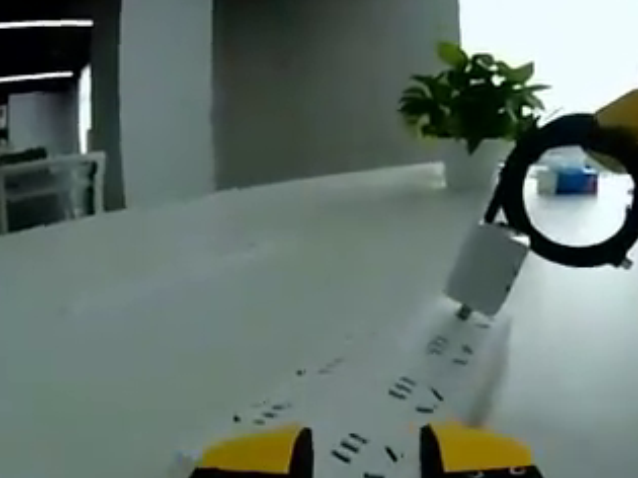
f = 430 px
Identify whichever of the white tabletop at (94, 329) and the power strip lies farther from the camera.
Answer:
the white tabletop
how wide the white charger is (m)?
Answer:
about 0.036 m
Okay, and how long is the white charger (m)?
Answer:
about 0.053 m
